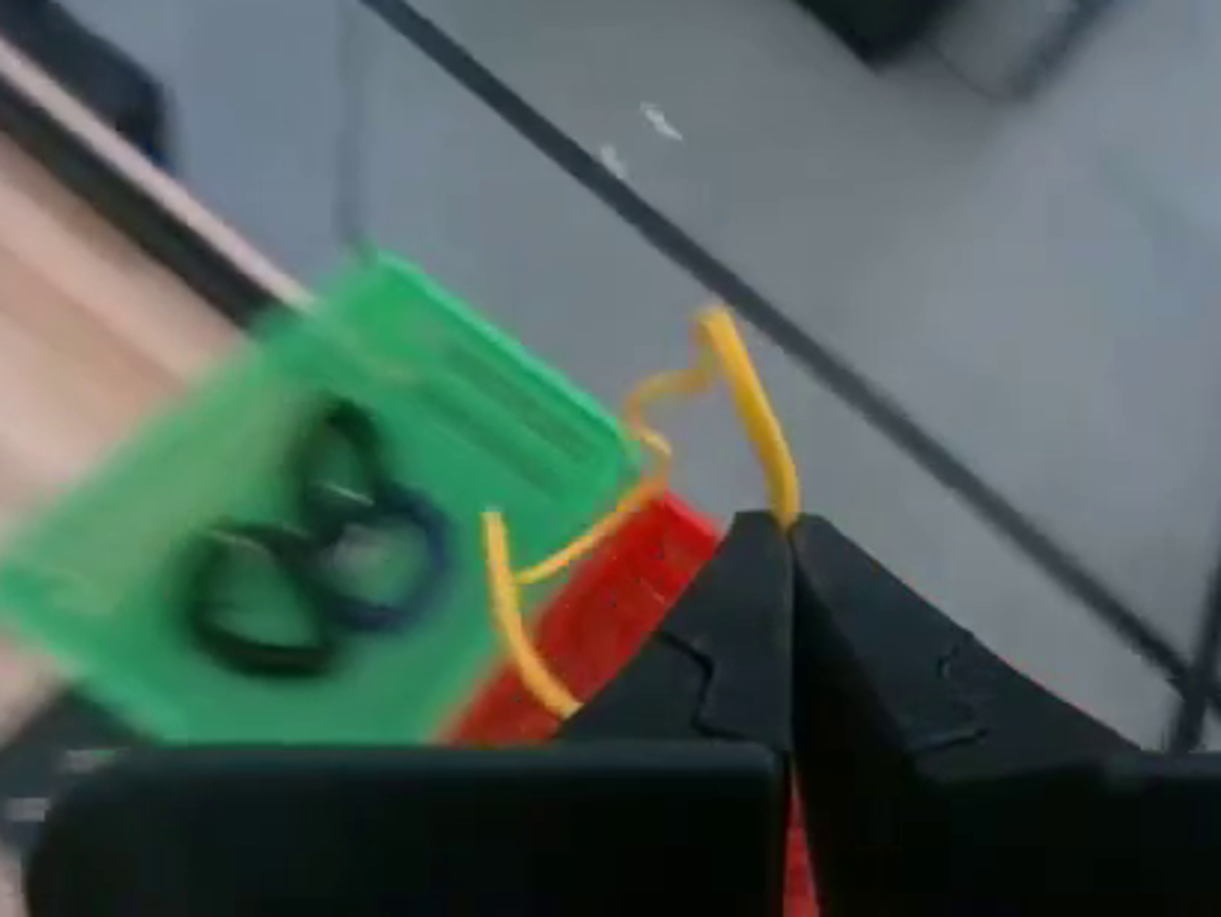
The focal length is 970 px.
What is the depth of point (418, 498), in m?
0.334
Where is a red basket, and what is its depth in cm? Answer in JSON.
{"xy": [623, 588], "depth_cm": 33.8}
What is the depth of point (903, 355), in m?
1.867
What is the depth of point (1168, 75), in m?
2.881
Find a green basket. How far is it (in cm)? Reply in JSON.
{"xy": [510, 445], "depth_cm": 34.6}
